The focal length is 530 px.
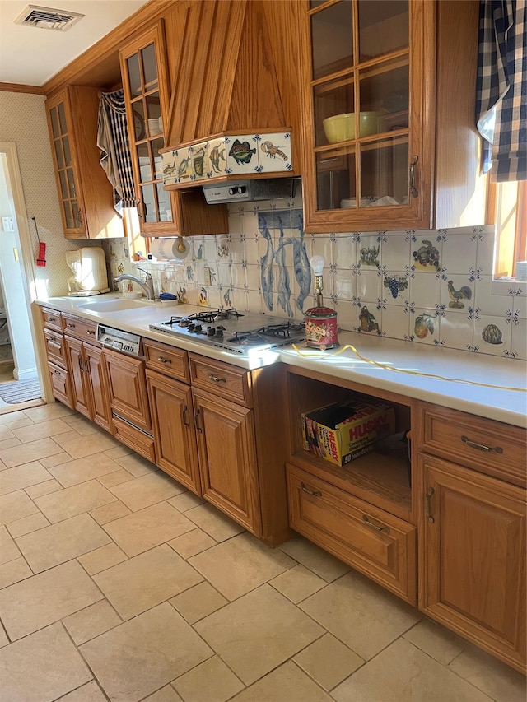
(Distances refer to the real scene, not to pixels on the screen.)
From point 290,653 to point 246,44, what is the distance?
230cm

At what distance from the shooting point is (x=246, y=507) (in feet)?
7.43

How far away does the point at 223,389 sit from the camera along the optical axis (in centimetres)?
223

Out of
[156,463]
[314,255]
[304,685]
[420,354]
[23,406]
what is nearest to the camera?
[304,685]

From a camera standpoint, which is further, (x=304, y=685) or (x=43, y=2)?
(x=43, y=2)

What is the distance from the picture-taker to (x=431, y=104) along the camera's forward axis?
1.56 meters

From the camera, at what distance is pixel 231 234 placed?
2973 mm

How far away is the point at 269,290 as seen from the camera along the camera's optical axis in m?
2.78

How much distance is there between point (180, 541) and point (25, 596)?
2.12ft

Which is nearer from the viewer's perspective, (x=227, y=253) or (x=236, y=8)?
(x=236, y=8)

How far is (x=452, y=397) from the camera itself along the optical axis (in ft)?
4.83

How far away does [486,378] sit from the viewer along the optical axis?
63.4 inches

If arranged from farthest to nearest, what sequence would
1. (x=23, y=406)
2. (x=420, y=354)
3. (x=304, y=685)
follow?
(x=23, y=406) > (x=420, y=354) > (x=304, y=685)

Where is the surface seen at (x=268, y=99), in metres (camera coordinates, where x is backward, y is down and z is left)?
(-2.21, -1.05, -0.02)

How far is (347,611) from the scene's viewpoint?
1.90 metres

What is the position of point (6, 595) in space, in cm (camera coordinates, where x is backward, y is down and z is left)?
(-210, 96, 101)

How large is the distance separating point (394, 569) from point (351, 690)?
40 centimetres

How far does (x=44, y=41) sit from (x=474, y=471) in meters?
3.21

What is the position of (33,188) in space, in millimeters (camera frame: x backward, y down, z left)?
(-4082, -1248, 1762)

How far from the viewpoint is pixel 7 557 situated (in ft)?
7.71

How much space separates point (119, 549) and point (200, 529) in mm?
364

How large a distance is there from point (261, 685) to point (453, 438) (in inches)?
37.5

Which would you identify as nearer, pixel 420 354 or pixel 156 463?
pixel 420 354
